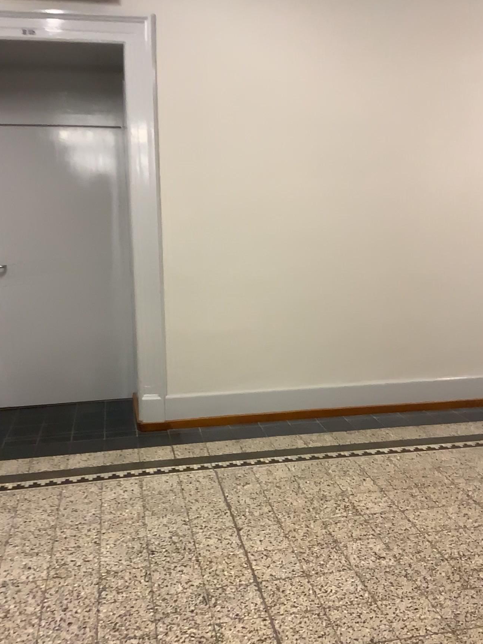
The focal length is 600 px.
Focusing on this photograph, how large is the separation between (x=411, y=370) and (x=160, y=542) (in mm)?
2382

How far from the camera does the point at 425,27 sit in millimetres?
3823

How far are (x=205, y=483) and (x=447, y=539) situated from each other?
1.21 m

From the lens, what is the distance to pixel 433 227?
13.5ft

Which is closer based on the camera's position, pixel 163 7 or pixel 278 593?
pixel 278 593

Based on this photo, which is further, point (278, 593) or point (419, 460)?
point (419, 460)

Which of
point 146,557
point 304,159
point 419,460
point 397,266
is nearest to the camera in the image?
point 146,557

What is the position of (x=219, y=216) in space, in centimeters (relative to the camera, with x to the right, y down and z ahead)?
(-14, -67, 378)

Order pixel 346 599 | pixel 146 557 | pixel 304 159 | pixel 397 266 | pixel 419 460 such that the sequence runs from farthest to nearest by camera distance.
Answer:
pixel 397 266
pixel 304 159
pixel 419 460
pixel 146 557
pixel 346 599

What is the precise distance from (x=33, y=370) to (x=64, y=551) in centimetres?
207

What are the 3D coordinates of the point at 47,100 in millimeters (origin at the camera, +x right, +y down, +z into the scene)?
(-1297, -1483, 4002)

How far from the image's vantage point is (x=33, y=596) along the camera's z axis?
225 cm

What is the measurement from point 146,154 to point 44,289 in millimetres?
1317

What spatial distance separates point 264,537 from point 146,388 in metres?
1.52

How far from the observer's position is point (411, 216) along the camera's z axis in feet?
13.3

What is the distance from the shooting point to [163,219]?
146 inches

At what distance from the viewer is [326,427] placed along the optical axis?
392cm

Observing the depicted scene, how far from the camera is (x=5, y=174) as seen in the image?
4051 mm

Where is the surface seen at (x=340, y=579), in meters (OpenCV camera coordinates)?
(0.39, 1.01, 2.35)

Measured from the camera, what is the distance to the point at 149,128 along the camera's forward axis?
11.7 feet

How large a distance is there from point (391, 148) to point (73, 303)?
2.46 metres

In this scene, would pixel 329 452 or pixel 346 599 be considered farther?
pixel 329 452

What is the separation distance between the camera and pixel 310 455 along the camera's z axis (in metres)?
3.50
